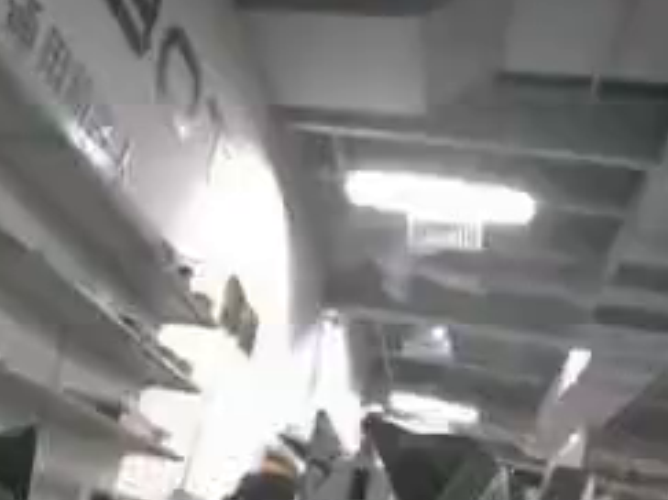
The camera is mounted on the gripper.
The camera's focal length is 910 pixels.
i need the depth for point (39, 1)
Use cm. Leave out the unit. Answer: 305.3
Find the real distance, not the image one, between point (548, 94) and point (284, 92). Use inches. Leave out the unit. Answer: 73.1
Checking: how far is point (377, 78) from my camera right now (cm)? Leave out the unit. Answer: 593.9
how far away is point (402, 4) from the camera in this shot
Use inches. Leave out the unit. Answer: 210.4
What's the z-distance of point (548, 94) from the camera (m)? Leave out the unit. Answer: 6.719
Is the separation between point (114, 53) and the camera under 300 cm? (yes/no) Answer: no
